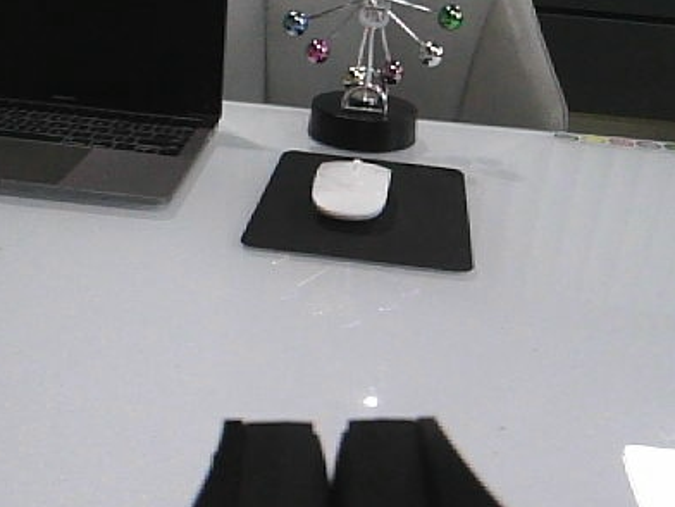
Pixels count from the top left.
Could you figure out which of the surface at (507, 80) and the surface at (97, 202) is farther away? the surface at (507, 80)
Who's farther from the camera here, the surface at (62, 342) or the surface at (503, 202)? the surface at (503, 202)
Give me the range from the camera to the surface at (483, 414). 0.439 m
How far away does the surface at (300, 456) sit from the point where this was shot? 0.105 m
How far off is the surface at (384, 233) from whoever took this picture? 0.631 m
